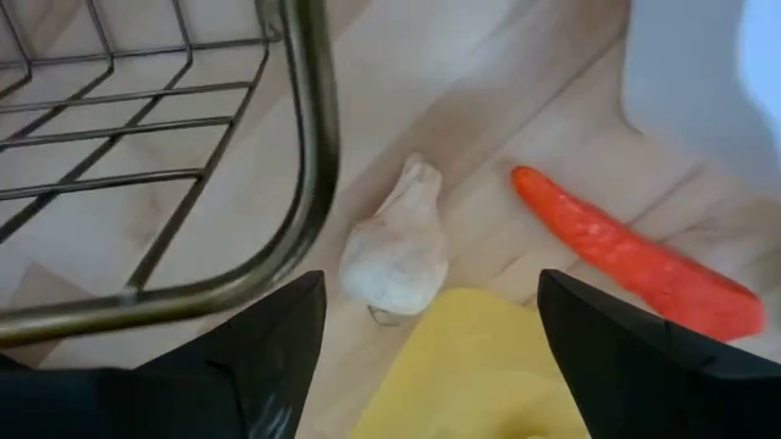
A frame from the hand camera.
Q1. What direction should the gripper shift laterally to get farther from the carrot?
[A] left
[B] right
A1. A

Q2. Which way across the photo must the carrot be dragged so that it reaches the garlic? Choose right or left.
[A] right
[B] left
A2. B

